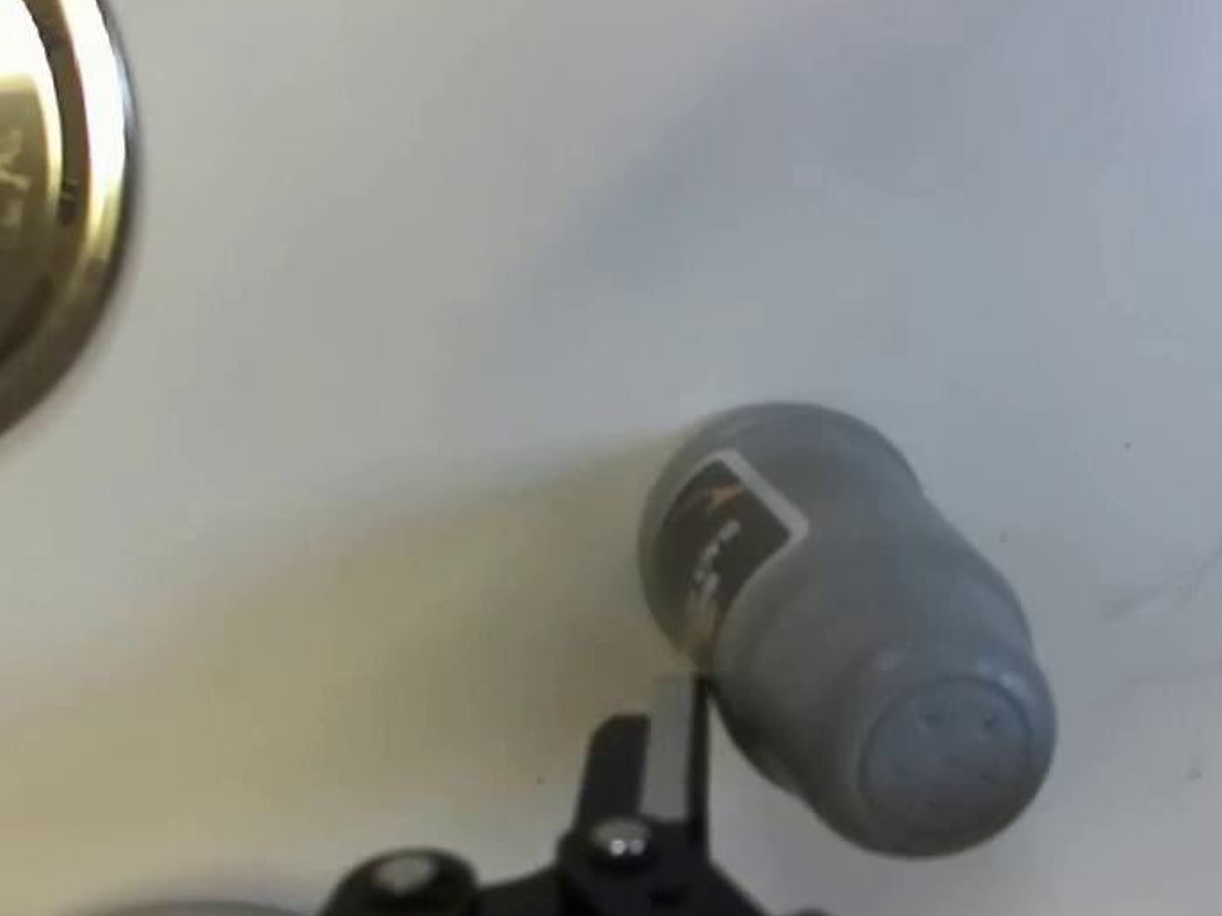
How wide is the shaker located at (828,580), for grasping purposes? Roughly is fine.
roughly 0.03m

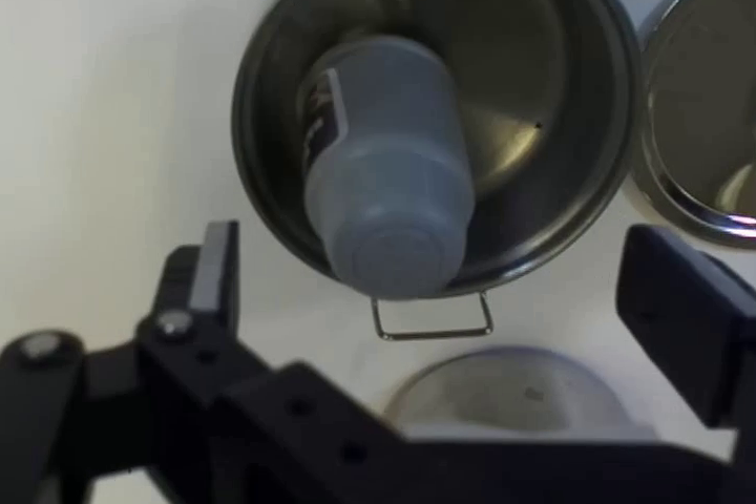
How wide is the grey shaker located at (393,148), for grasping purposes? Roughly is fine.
roughly 0.04m

